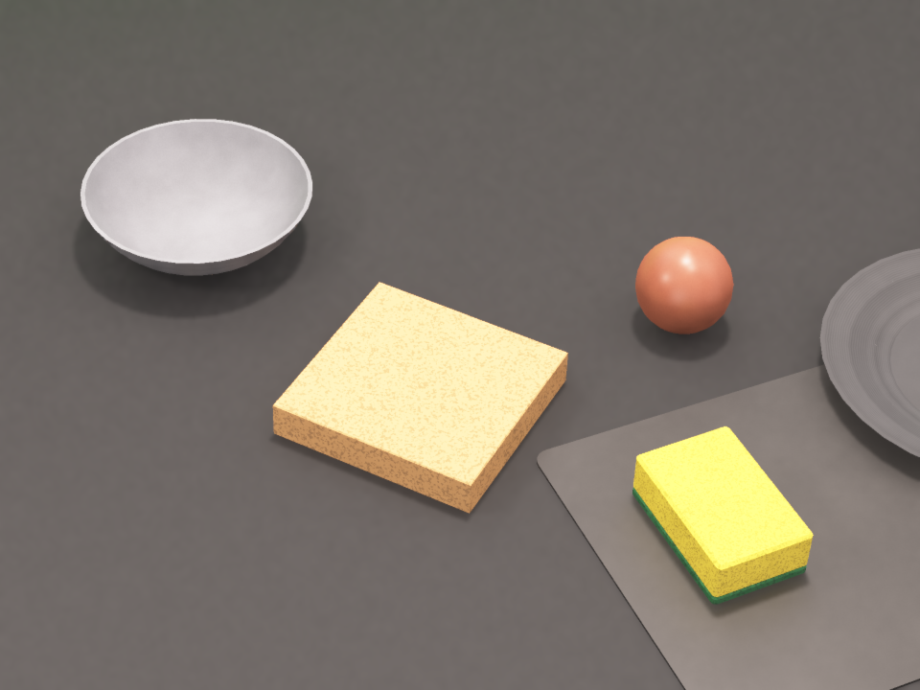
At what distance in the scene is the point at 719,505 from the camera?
1.316 metres

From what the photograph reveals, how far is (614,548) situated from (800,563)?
0.375ft

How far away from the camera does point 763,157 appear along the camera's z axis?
1.634m

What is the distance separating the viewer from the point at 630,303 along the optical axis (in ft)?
4.944

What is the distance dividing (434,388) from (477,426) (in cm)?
4.4

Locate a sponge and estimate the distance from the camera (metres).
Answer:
(722,515), 1.311 metres

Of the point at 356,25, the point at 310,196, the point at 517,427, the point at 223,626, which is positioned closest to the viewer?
the point at 223,626

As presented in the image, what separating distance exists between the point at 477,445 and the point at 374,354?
107 millimetres

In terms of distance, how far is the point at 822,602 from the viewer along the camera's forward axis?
130.8 centimetres

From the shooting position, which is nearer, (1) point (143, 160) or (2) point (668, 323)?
(2) point (668, 323)

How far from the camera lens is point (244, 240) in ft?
5.048

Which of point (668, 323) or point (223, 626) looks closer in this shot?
point (223, 626)

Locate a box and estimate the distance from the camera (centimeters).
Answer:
(422, 396), 139.4 centimeters

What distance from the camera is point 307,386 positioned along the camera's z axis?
1.397 metres

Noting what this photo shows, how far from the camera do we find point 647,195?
1.596m

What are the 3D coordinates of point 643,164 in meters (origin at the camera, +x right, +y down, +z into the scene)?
(0.139, -0.136, 1.624)

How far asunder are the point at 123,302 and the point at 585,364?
12.72 inches

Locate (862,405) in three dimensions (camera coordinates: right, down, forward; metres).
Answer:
(0.265, 0.040, 1.412)

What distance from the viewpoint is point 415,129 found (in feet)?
5.403
